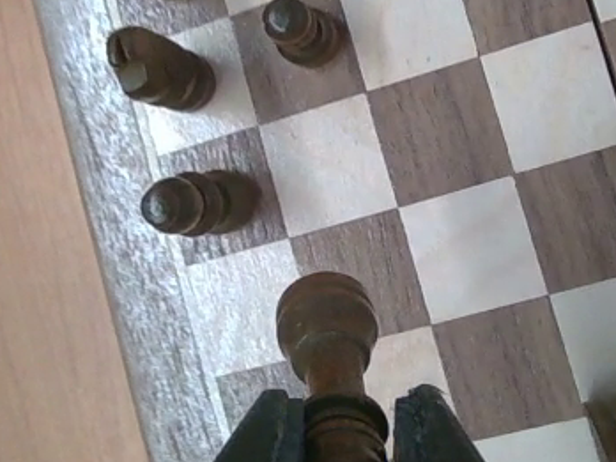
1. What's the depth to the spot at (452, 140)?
~171 millimetres
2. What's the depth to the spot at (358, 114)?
~176 millimetres
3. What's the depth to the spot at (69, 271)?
~225 millimetres
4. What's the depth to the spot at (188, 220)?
~151 millimetres
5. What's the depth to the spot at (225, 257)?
~187 millimetres
